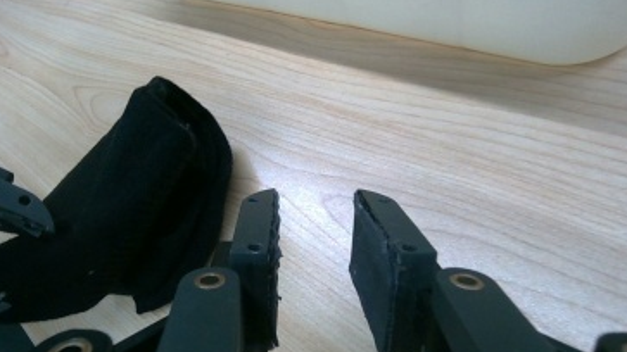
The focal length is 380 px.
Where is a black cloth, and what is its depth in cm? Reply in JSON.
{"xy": [133, 204], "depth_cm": 15.5}
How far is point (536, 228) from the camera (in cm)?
12.6
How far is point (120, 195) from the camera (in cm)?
15.5
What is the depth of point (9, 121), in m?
0.30
